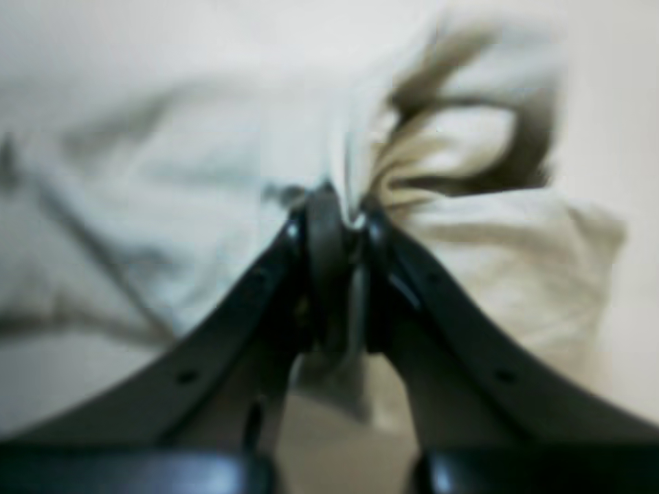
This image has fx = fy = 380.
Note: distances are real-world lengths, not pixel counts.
Compute the norm of the vector from the spot at (445, 315) to the spot at (117, 27). Reply in plain English.
Around 43.8 centimeters.
Where along the depth axis is the spot at (605, 329), counting from the camera? Reply in plain English.
The spot at (605, 329) sits about 26.8 centimeters away.
nearer the camera? the spot at (656, 244) or the spot at (445, 315)
Reply in plain English.
the spot at (445, 315)
How far is the spot at (117, 27) from where the picture was taken? Reply in plain English.
It's roughly 37.1 centimeters from the lens.
Taking the spot at (421, 354) as the reference, how far behind it is the spot at (362, 32) in depth? Reply in plain English.
Around 29.4 centimeters, I think.
